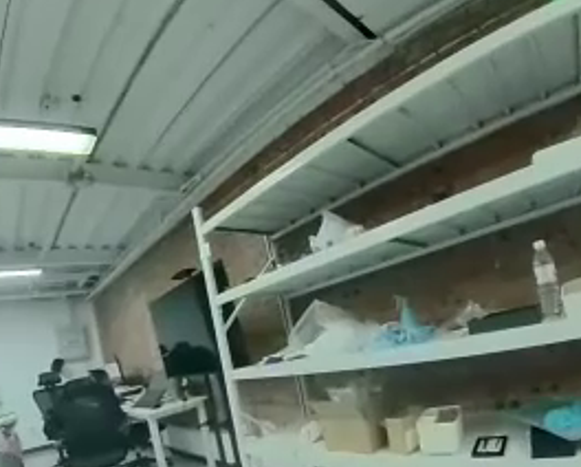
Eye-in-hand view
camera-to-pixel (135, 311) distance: 3.72 meters
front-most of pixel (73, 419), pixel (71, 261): Pixel (73, 419)
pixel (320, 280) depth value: 1.86 meters
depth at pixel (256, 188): 1.53 meters
